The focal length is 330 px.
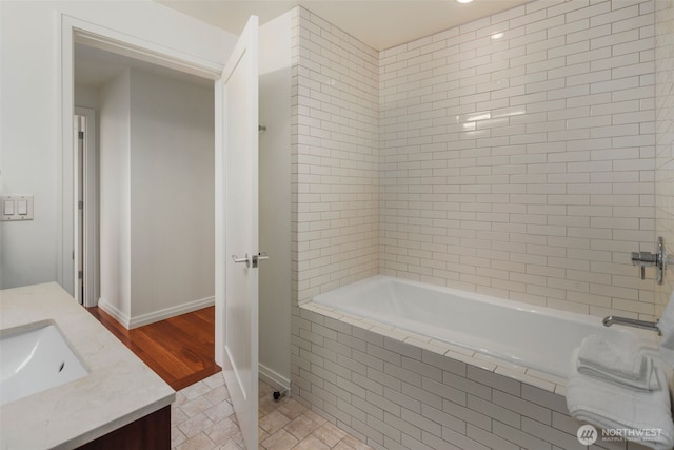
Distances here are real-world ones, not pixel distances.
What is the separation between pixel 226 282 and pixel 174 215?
1617mm

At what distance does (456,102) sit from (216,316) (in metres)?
2.34

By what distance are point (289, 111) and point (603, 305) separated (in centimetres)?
216

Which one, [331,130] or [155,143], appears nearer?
[331,130]

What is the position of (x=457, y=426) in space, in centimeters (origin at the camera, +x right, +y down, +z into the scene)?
(52, 87, 142)

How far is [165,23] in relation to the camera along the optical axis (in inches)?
78.0

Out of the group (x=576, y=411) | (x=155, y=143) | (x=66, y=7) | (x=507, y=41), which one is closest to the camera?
(x=576, y=411)

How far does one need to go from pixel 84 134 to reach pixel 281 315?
3.15 metres

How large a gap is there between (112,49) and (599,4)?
2.70 meters

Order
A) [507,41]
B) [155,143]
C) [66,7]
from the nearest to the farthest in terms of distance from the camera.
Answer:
[66,7]
[507,41]
[155,143]

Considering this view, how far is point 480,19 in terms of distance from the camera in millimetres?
2158

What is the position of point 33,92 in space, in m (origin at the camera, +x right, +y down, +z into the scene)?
(-1.42, -0.62, 1.53)

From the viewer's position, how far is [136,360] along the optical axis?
827 millimetres

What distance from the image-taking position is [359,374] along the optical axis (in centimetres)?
175

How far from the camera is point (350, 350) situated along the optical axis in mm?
1798

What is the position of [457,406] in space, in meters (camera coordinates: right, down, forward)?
(0.52, 0.78, 1.42)

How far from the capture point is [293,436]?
1766 mm

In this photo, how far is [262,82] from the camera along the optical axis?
2.28 m

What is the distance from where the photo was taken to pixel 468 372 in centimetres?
138

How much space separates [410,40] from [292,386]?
2.60 m

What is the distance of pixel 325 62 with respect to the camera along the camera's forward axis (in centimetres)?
222

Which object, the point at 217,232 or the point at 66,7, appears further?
the point at 217,232
